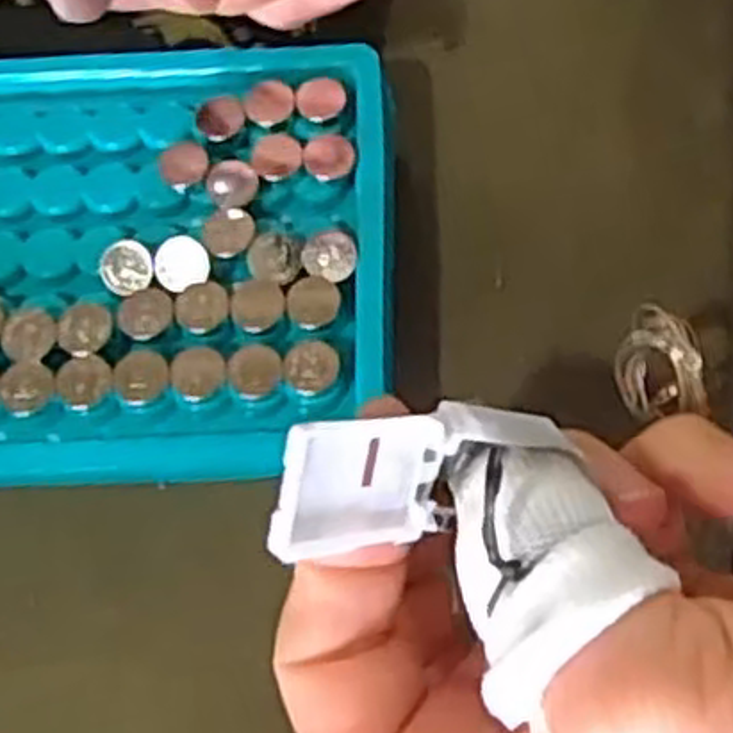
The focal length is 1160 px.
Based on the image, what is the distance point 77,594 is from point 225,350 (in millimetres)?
60

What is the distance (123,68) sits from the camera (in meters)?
0.27

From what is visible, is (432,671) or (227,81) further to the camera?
(227,81)

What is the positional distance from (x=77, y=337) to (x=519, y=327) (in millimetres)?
96

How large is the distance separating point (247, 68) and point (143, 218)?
1.67 inches

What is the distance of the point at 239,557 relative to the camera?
250 mm

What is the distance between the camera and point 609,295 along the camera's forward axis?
268 mm

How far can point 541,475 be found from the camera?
0.17 m

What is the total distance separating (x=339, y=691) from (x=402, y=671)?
11 mm

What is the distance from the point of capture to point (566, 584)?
14.9 cm

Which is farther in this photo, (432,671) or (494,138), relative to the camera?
(494,138)

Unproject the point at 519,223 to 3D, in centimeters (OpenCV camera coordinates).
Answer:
(3.7, -3.4, 27.5)

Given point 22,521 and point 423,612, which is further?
point 22,521

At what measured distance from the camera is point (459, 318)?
267mm

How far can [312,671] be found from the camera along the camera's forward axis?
0.19m

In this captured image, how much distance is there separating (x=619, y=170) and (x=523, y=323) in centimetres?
4.7

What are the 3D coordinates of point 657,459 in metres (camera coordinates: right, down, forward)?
(0.050, 0.016, 0.195)

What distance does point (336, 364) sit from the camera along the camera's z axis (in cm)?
23.9

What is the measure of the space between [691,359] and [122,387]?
0.11 metres

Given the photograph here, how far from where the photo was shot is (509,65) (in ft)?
0.94

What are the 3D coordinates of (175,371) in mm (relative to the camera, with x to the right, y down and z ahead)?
(-38, 1, 242)
